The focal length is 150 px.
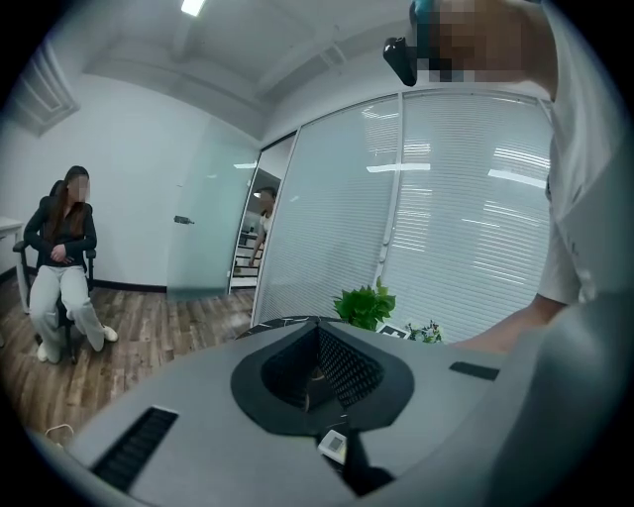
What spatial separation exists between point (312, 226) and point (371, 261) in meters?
0.530

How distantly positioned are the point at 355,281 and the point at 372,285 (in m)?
0.113

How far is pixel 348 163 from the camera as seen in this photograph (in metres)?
0.988

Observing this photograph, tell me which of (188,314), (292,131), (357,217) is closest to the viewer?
(357,217)

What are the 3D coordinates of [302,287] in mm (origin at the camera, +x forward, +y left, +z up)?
(1116, 106, -276)

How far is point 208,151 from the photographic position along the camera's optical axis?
1.472 metres

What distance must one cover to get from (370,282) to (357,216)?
1.350 feet

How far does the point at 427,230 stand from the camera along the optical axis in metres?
0.650

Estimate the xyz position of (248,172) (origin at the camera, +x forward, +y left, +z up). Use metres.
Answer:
(2.023, 1.046, 1.209)

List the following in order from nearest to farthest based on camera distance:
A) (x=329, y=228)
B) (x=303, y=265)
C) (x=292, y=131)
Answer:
1. (x=329, y=228)
2. (x=303, y=265)
3. (x=292, y=131)

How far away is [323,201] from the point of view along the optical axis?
1.088 metres

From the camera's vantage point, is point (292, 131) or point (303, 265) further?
point (292, 131)

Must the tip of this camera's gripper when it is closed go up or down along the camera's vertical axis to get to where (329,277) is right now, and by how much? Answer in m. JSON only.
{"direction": "down", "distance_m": 0.120}

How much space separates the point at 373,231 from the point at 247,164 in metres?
2.163

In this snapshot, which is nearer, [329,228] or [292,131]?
[329,228]

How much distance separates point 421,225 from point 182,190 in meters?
2.342

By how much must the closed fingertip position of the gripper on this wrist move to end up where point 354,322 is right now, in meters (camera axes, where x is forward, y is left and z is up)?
(0.396, -0.129, -0.205)

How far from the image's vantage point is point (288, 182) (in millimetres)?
1402

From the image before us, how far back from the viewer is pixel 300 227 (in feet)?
3.962

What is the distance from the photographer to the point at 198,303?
1.643 m

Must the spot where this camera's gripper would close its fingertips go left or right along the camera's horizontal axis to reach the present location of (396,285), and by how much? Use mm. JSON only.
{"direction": "right", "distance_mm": 409}

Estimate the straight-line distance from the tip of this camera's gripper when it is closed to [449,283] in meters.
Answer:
0.767

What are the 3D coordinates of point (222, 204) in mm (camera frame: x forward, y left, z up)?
(1836, 1310, 657)

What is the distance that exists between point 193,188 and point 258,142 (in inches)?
49.20

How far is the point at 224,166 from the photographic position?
1708 mm

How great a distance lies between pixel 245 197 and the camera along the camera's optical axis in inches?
82.56

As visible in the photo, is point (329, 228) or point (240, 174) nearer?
point (329, 228)
